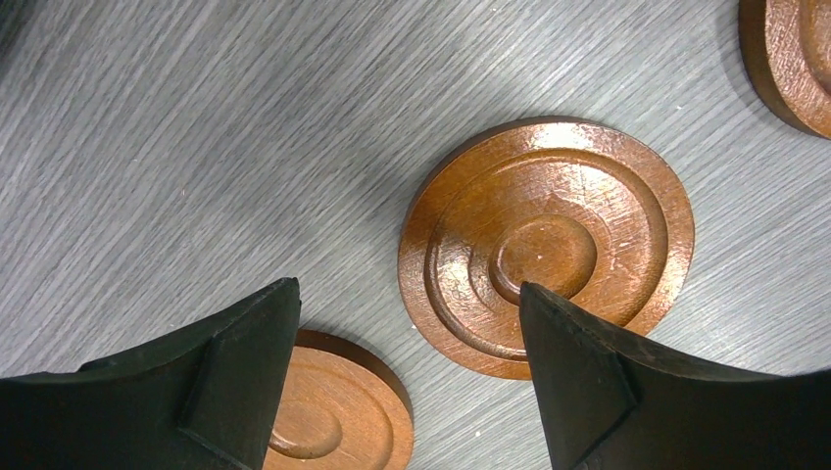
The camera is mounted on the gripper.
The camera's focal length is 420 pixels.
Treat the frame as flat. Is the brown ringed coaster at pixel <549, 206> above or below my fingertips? The brown ringed coaster at pixel <549, 206> appears above the fingertips in the frame.
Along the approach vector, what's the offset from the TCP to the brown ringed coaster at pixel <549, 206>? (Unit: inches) 0.9 in more.
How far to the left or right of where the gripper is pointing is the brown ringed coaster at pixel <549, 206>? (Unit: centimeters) About 5.0 cm right.
